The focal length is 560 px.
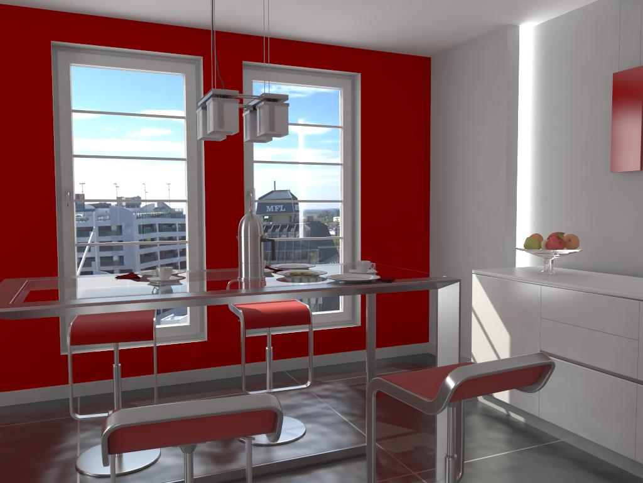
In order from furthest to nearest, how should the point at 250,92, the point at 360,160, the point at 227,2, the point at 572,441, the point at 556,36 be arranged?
the point at 360,160 → the point at 250,92 → the point at 556,36 → the point at 227,2 → the point at 572,441

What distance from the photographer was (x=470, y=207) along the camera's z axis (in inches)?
174

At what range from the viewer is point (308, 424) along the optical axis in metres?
3.33

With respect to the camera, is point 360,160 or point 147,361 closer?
point 147,361

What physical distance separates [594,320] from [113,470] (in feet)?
7.68

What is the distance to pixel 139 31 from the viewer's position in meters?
3.90

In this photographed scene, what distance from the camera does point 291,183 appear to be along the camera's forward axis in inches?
178

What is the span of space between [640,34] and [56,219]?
381cm

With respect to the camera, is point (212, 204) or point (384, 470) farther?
point (212, 204)

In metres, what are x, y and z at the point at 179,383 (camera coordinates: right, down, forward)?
(-1.05, 1.05, 4.11)

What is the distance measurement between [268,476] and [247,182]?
2.34 meters

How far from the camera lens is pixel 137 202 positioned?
4063 mm

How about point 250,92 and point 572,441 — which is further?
point 250,92

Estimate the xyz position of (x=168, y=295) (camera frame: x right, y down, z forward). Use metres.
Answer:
(-0.50, 0.18, 1.83)

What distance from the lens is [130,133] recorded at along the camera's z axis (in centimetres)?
402

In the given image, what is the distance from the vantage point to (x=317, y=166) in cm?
461

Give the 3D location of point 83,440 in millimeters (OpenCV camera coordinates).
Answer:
(-1328, 1111, 3112)

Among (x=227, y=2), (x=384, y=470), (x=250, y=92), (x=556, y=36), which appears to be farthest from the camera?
(x=250, y=92)

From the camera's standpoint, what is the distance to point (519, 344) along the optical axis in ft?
10.8

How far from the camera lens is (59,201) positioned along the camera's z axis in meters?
3.87

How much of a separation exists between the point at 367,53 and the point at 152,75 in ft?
5.71

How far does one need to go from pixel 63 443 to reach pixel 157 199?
70.1 inches

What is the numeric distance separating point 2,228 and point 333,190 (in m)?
2.45
